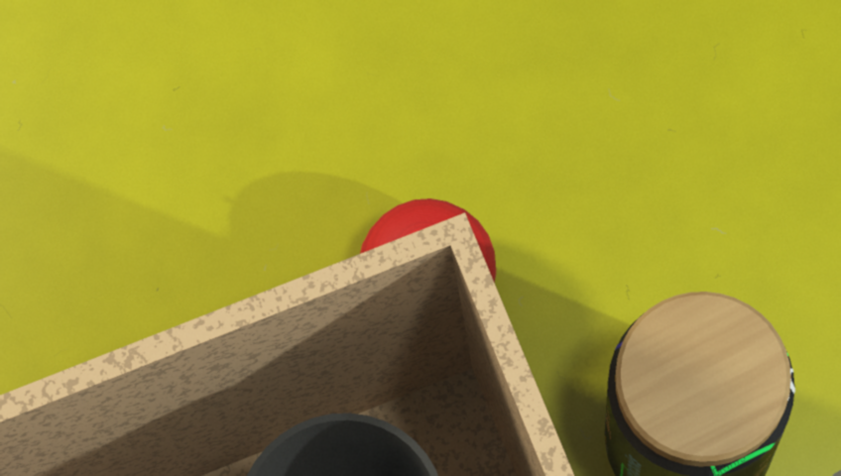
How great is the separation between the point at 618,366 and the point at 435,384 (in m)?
0.16

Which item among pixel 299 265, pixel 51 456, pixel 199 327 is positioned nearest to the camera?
pixel 199 327

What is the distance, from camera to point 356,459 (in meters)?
1.03

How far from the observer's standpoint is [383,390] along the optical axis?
113.8 centimetres

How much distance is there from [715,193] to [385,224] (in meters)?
0.17

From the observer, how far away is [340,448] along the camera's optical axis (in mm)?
1018

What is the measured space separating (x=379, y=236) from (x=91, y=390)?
0.22m

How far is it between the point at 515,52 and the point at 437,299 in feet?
0.74

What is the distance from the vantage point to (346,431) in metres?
1.00

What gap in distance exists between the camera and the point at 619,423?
103.7cm

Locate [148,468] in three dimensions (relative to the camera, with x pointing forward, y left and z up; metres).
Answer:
(1.107, 0.125, -0.106)

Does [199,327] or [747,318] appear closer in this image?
[199,327]

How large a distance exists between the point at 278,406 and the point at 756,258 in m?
0.25

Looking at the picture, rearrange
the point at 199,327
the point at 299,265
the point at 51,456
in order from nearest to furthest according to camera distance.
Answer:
the point at 199,327
the point at 51,456
the point at 299,265

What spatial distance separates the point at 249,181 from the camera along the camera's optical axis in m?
1.20

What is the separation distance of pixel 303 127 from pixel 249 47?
2.05 inches

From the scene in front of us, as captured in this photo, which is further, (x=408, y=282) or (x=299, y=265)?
(x=299, y=265)

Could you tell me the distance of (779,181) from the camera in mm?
1185

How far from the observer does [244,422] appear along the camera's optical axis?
109.6cm

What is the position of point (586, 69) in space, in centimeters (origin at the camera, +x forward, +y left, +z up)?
(120.8, -8.3, 8.4)

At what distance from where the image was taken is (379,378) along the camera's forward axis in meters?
1.11

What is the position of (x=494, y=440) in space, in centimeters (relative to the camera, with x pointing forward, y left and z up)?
(115.5, -3.5, -9.7)
